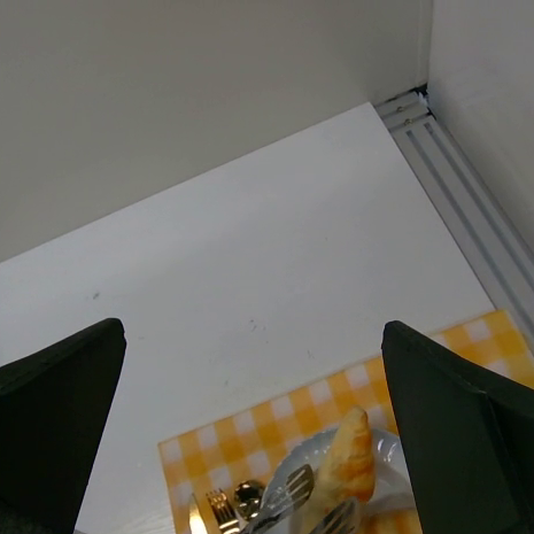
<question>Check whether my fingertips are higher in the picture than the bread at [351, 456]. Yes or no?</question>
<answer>Yes.</answer>
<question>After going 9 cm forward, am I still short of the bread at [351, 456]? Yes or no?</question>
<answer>no</answer>
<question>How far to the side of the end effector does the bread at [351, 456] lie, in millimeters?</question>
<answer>It comes to 76 mm right.</answer>
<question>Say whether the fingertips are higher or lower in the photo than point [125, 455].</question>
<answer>In the photo, the fingertips appear higher than point [125, 455].</answer>
